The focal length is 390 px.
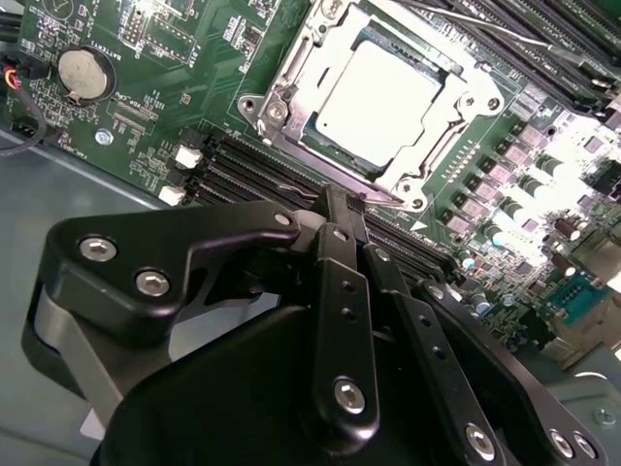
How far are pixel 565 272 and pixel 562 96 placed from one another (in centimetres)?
8.9

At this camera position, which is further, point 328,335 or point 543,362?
point 543,362

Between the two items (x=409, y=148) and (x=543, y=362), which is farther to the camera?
(x=543, y=362)

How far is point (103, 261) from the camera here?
0.070m

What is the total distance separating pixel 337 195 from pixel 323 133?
0.116 feet

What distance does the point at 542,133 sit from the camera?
170 mm

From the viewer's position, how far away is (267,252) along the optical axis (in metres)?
0.108

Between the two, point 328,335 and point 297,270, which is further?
point 297,270

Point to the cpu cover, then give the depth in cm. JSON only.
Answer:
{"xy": [292, 68], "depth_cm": 15.9}

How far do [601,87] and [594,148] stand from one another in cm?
3.2

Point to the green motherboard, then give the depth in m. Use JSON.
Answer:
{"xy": [147, 116], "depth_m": 0.174}

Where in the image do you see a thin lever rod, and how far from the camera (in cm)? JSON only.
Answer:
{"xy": [495, 30], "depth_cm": 15.5}

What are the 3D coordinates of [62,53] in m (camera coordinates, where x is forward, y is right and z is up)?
(0.162, -0.105, 0.076)

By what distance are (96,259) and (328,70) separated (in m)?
0.123

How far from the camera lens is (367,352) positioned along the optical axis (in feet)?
0.245

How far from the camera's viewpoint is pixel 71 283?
0.219 ft

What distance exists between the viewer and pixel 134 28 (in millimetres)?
158

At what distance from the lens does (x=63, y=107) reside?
17.2 centimetres

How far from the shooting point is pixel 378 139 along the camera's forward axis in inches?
6.72

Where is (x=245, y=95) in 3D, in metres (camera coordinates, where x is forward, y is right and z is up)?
(0.169, -0.028, 0.060)
